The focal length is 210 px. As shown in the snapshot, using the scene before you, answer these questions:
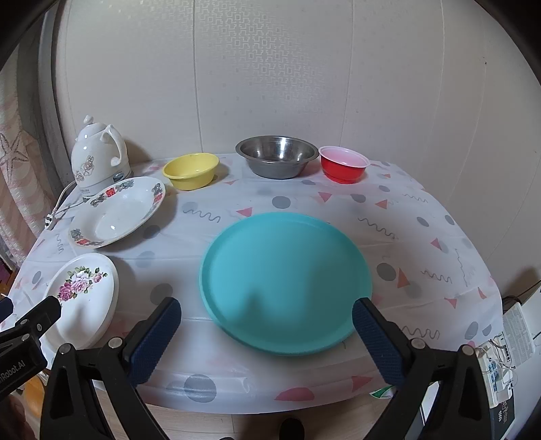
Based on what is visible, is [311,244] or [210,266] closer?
[210,266]

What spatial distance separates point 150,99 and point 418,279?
0.663 meters

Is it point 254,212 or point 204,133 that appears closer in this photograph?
point 254,212

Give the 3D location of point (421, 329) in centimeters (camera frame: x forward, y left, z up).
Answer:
(17.7, -18.3, -12.6)

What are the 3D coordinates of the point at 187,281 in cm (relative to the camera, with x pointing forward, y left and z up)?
(22.8, 9.8, -7.2)

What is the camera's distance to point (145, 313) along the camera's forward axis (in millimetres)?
188

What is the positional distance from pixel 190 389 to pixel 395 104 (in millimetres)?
765

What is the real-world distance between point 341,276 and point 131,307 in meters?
0.256

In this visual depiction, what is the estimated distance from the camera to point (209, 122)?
0.477m

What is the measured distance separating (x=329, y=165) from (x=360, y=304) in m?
0.359

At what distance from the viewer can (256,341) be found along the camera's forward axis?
0.172 meters

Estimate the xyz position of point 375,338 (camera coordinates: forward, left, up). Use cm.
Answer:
(7.1, -4.5, -5.0)

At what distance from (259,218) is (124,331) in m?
0.239

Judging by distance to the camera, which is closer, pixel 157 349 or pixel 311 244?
pixel 157 349

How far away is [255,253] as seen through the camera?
0.852 feet

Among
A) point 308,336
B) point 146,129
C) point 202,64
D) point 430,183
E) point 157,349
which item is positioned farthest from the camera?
point 430,183

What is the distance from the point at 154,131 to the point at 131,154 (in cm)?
10.0

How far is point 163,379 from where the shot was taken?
0.443 feet

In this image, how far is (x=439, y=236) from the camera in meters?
0.308

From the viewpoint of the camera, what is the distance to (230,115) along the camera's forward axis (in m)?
0.474

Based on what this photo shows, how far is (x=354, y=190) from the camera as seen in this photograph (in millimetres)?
402

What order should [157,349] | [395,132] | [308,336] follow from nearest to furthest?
[157,349]
[308,336]
[395,132]

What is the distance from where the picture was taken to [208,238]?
28.5cm
